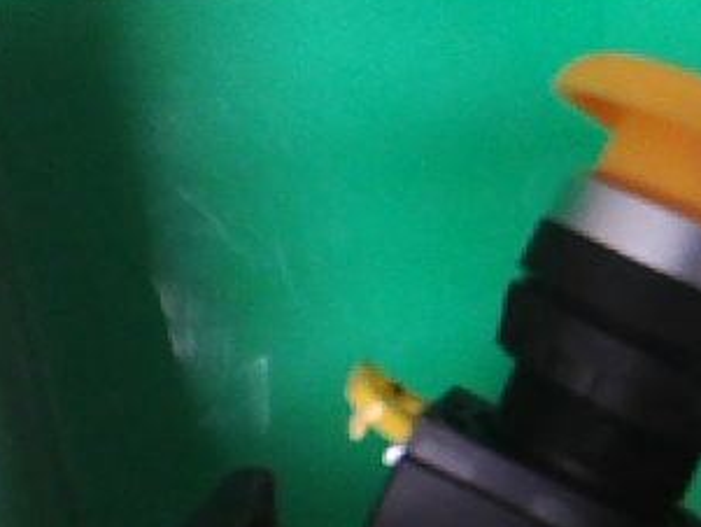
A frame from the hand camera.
- Depth check: which is nearer the camera, point (180, 150) or point (75, 502)?
- Point (75, 502).
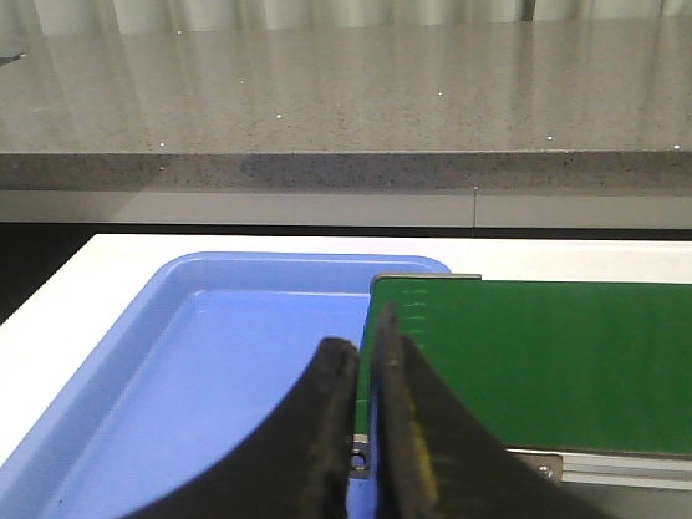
- Depth check: which is nearer the camera, point (225, 362) or point (487, 121)?
- Point (225, 362).
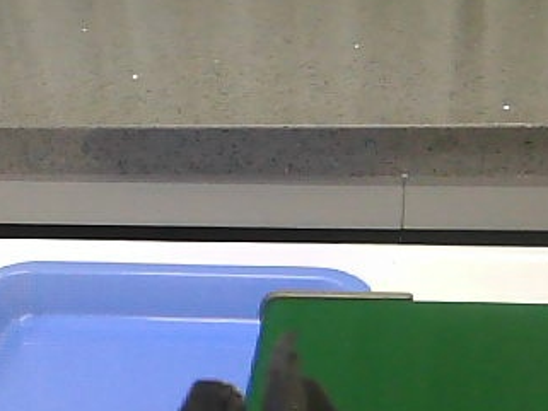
- Depth check: which is nearer the camera, point (33, 352) or point (106, 111)?
- Point (33, 352).
